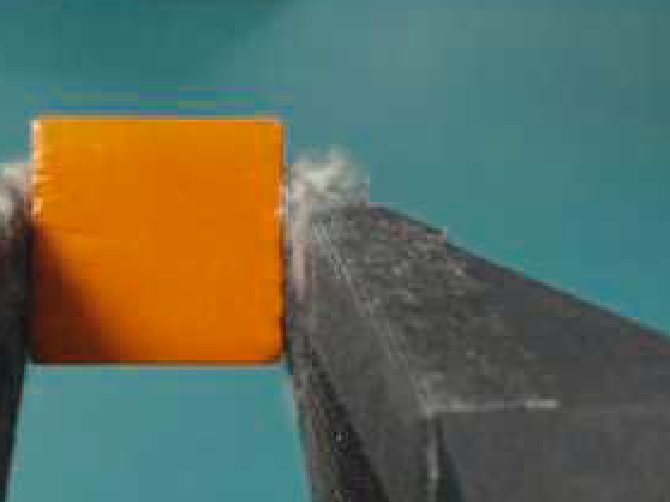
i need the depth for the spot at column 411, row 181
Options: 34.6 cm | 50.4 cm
34.6 cm
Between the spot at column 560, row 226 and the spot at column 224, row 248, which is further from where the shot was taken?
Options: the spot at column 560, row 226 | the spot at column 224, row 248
the spot at column 560, row 226
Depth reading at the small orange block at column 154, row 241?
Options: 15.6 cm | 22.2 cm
15.6 cm
